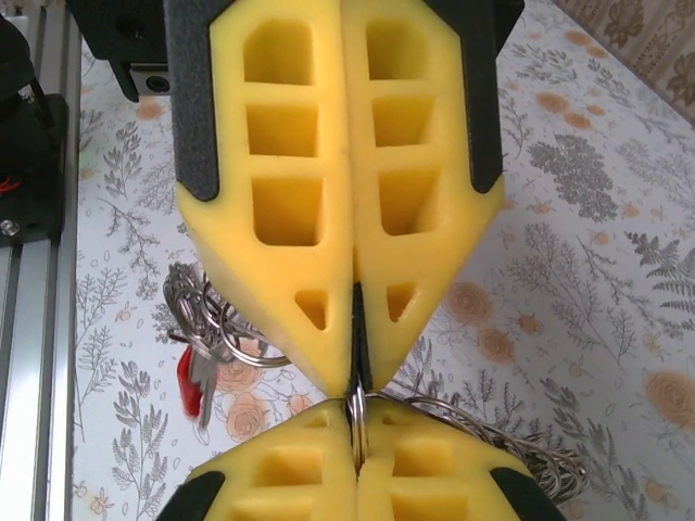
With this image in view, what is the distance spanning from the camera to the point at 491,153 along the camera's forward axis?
2.75 inches

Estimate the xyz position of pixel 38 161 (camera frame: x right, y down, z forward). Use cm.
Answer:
(-29.4, -9.3, 39.5)

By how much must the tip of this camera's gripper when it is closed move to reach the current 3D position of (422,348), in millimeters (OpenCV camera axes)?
(56, 35, 242)

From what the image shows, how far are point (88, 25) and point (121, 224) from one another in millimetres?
332

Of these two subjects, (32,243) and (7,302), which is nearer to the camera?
(7,302)

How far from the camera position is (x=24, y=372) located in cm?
30.6

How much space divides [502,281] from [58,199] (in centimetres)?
41.0

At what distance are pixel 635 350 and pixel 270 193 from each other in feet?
1.265

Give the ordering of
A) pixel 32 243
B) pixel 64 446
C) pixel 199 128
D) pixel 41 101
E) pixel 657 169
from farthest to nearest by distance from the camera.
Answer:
pixel 657 169
pixel 41 101
pixel 32 243
pixel 64 446
pixel 199 128

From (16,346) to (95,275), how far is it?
0.074 m

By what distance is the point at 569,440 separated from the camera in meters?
0.304

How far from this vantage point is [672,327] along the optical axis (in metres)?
0.361

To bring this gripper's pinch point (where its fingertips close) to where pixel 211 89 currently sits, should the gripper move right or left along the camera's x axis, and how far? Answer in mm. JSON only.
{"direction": "left", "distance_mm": 22}

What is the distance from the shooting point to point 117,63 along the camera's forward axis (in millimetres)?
101

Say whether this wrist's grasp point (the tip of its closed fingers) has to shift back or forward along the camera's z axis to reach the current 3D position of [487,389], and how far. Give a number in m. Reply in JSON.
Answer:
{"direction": "forward", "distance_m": 0.228}

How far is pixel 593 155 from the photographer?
1.571 feet

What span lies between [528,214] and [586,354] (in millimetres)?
147

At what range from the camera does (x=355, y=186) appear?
0.065 m

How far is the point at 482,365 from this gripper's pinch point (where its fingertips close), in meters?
0.263

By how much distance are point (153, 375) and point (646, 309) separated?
412 millimetres

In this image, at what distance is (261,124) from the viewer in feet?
0.213

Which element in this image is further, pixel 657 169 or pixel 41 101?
pixel 657 169

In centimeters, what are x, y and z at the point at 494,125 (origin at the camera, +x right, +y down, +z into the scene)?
(2.4, -2.2, 7.0)

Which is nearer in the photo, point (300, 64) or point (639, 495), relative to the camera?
point (300, 64)

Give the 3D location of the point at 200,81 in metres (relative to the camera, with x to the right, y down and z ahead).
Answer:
(-0.022, -0.026, 0.062)

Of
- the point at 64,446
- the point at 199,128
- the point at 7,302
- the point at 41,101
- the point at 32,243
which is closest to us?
the point at 199,128

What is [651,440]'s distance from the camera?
0.308 metres
